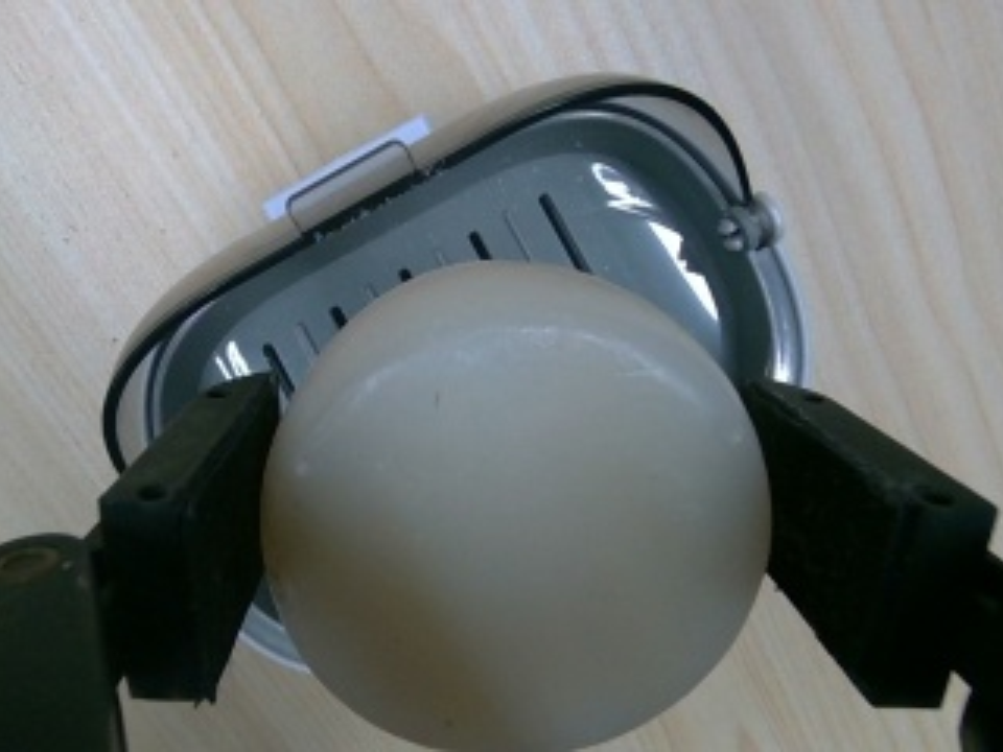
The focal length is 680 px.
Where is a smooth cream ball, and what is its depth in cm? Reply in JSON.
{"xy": [518, 506], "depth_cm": 7.3}
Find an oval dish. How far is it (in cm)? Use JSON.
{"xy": [659, 205], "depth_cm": 13.7}
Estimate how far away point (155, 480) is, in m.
0.068
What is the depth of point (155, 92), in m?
0.151
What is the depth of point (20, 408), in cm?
16.7
